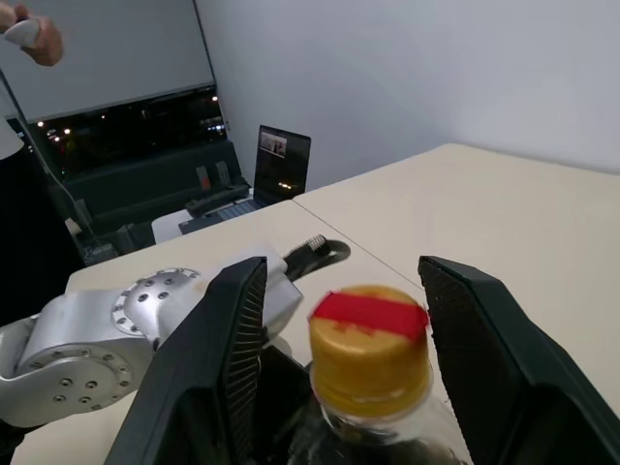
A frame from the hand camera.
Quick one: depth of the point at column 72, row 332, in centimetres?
About 19.4 centimetres.
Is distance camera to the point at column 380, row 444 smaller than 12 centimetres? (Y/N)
Y.
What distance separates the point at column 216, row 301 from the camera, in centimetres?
About 7.4 centimetres.
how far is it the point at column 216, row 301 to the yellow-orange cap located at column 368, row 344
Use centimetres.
About 3.2 centimetres.
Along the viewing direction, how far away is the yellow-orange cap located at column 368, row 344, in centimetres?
About 7.8 centimetres.
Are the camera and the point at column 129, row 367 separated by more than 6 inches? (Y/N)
Y.
